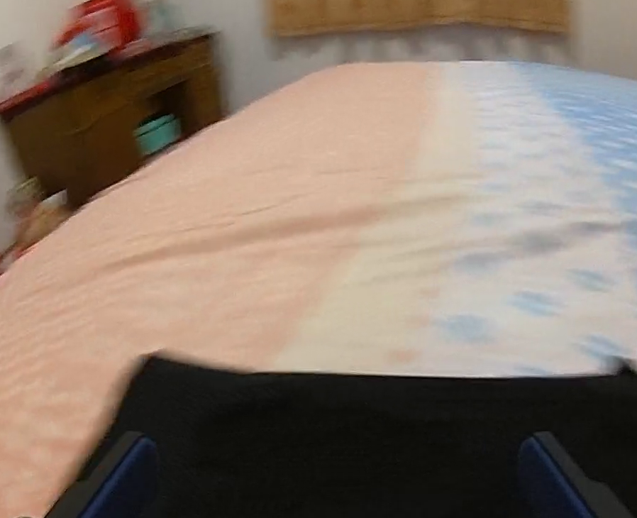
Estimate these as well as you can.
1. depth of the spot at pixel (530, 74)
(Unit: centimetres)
97
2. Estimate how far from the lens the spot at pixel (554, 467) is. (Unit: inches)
3
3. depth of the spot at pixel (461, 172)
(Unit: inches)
17
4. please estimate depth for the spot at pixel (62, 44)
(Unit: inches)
68
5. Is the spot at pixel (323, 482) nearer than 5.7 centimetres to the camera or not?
no
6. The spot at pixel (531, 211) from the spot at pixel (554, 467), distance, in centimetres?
31
